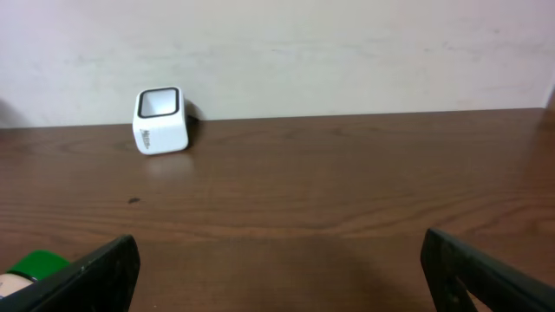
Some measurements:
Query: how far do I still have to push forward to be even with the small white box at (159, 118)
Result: Approximately 38.1 centimeters.
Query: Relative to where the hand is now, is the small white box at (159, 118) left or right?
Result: Left.
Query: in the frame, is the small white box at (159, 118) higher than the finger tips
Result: Yes.
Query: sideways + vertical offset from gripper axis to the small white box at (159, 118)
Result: Left: 19.7 centimeters, down: 6.9 centimeters.
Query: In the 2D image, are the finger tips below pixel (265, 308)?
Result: No.
